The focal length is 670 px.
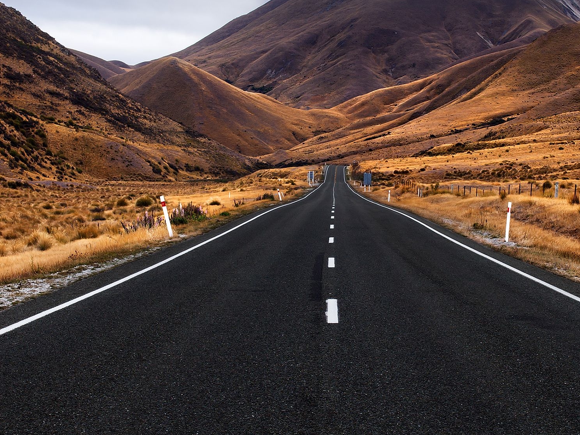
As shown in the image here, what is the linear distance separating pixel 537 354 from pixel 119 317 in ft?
17.0

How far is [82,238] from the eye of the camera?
22.0 metres

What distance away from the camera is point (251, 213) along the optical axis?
35409 mm

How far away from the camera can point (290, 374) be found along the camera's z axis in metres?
6.08

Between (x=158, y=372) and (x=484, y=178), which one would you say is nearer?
(x=158, y=372)

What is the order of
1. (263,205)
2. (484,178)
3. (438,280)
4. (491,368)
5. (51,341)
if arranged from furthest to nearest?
(484,178) → (263,205) → (438,280) → (51,341) → (491,368)

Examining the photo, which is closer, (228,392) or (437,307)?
(228,392)

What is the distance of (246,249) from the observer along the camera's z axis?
17.3 meters

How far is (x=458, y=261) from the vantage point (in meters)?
14.6

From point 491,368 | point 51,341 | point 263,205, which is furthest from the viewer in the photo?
point 263,205

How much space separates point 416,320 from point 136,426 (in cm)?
453

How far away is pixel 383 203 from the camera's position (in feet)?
147

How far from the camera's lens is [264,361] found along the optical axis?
6.56m

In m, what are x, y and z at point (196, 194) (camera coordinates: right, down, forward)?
(-8.42, -2.02, 62.21)

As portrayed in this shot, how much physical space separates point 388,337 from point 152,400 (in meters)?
3.07

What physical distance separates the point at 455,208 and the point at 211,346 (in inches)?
1153

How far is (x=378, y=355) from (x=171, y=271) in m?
7.44

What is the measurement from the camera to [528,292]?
34.7ft

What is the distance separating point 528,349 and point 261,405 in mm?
3245

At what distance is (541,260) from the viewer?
1488cm

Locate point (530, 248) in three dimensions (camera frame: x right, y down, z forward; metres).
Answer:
(6.45, 0.84, 17.45)

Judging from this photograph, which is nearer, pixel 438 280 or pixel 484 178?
pixel 438 280

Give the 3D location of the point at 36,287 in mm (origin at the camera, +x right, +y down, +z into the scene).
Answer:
(-4310, 1220, 11700)
